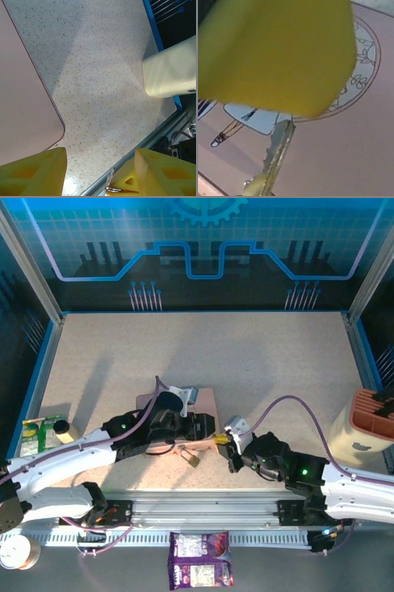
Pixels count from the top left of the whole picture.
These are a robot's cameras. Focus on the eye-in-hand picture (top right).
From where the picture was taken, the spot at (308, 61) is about 0.06 metres away.
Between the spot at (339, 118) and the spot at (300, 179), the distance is 0.04 metres.
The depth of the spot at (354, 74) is 0.24 metres.
